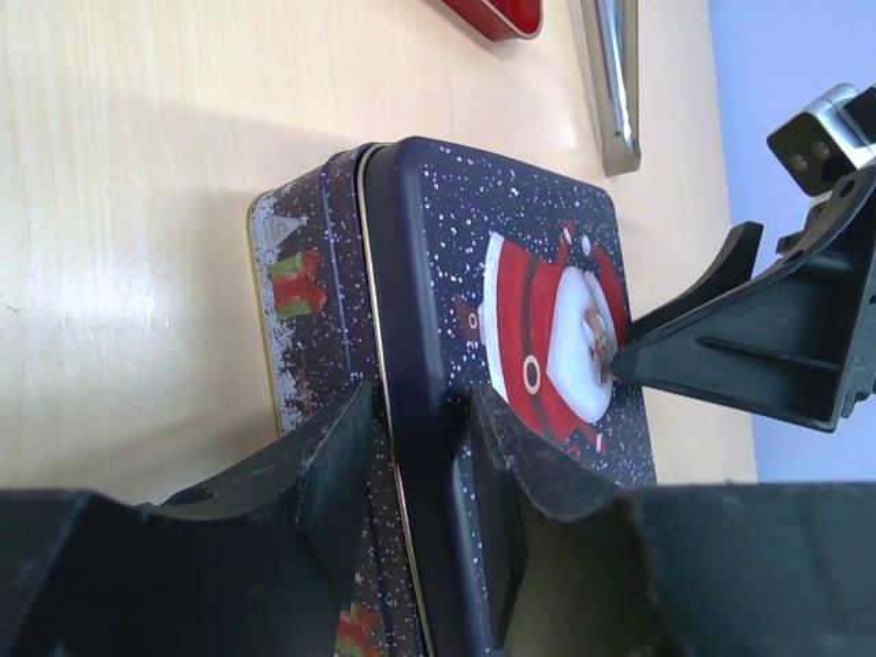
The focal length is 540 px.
Robot self-check: advance 0.9 centimeters in gripper direction; still short of the dark blue snow-speckled tin near (433,267)? Yes.
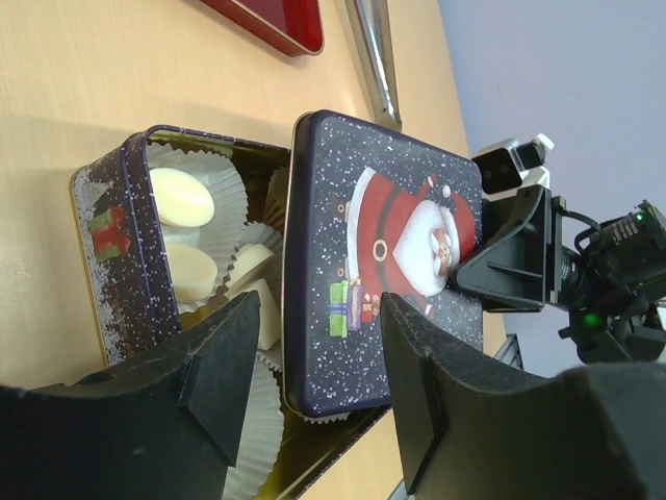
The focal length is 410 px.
Robot self-check: advance 6 centimeters in gripper direction; still short of the dark blue snow-speckled tin near (111,192)? No.
